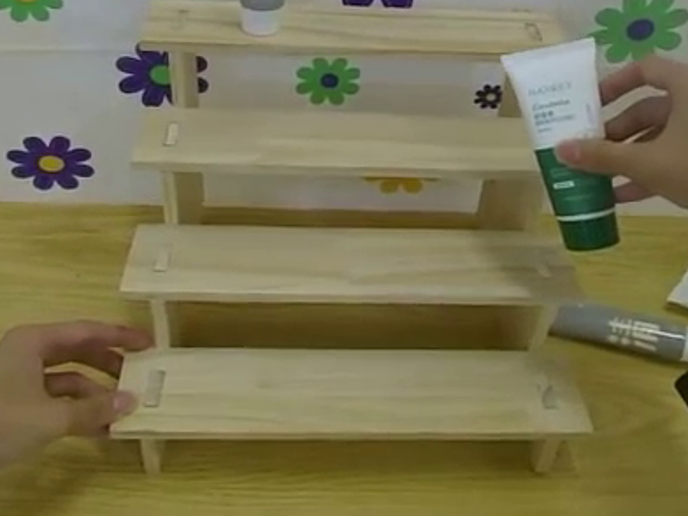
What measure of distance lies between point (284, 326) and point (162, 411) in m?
0.124

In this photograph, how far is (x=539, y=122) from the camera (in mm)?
490

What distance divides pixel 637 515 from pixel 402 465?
14.8 centimetres

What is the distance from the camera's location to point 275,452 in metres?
0.593

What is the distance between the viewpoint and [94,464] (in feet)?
1.909

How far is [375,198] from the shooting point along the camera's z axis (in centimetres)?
77.0

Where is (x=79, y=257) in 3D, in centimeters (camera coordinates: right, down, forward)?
(-21.8, -0.1, 72.8)

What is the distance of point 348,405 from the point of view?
562 mm

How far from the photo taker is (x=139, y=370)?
0.577m

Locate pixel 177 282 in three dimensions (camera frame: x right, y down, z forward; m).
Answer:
(-0.106, 0.016, 0.562)

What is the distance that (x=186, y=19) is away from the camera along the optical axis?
0.576 m

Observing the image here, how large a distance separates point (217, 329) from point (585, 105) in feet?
1.049

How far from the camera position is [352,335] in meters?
0.632

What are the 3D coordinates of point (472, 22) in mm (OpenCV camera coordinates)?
(91, -184, 589)

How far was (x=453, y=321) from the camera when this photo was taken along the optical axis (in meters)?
0.641

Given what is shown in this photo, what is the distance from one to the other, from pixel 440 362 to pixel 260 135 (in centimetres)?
21.1

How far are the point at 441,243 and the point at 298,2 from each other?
0.219 m

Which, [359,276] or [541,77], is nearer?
[541,77]

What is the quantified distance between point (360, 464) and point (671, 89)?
325 millimetres
